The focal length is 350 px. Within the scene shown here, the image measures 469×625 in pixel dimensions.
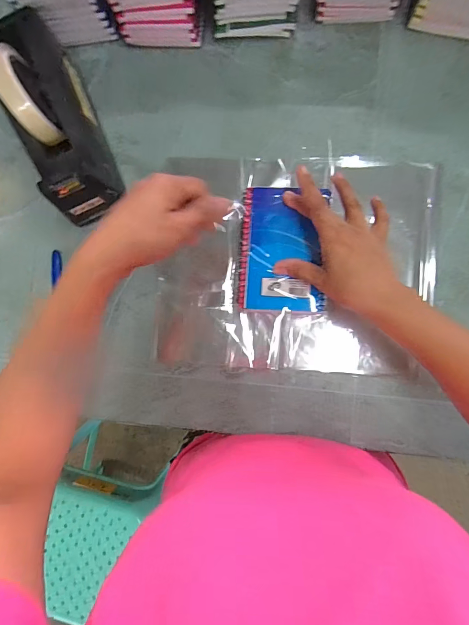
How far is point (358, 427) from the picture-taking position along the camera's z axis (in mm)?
411

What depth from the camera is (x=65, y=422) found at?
0.282m

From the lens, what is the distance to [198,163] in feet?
1.430

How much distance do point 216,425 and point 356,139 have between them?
389mm

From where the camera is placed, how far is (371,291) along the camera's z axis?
30.9 centimetres

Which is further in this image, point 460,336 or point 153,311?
point 153,311

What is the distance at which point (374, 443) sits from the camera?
0.410 metres

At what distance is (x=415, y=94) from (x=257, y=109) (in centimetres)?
18.9

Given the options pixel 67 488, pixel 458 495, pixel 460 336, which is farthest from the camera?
pixel 67 488

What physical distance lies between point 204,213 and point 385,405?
0.998 ft

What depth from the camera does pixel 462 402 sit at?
302 millimetres

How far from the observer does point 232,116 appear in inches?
17.55

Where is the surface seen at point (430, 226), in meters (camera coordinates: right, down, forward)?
(0.228, -0.101, 0.408)

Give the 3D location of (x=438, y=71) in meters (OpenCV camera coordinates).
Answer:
(0.244, -0.288, 0.418)

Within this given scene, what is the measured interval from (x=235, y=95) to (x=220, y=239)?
0.190 m

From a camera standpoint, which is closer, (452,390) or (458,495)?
(452,390)

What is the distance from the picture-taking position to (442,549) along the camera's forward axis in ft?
0.642

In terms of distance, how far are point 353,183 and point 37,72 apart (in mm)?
372

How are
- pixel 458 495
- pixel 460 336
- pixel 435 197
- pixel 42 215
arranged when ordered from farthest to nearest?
pixel 458 495 > pixel 42 215 > pixel 435 197 > pixel 460 336

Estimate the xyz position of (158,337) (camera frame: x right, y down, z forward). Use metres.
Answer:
(-0.095, 0.031, 0.436)

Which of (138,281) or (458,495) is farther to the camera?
(458,495)

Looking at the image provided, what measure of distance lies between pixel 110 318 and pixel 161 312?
0.065 metres

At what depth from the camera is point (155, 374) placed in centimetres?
43.3
